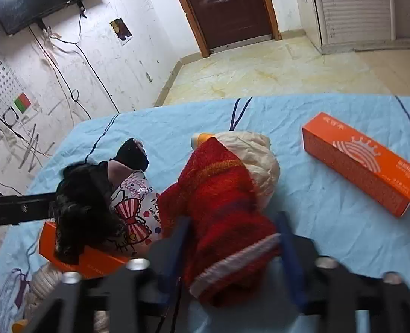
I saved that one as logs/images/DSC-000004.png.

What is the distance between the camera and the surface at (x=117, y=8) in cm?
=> 143 centimetres
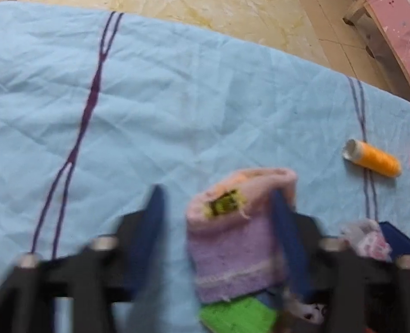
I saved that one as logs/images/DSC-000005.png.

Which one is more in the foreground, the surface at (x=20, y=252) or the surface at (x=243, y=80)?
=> The surface at (x=20, y=252)
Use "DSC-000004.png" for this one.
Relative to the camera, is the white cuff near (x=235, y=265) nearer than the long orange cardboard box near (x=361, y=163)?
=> Yep
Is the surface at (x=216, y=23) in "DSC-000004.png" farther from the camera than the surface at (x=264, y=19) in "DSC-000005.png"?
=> Yep
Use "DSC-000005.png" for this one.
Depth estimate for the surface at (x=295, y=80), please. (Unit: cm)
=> 18 centimetres
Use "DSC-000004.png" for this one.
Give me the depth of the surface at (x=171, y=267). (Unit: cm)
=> 8 centimetres
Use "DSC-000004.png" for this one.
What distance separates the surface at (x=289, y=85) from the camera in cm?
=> 151 centimetres
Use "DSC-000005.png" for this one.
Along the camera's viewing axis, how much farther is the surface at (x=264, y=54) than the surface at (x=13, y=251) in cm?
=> 7 centimetres
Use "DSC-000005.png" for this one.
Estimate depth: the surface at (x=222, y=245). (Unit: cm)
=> 12 centimetres
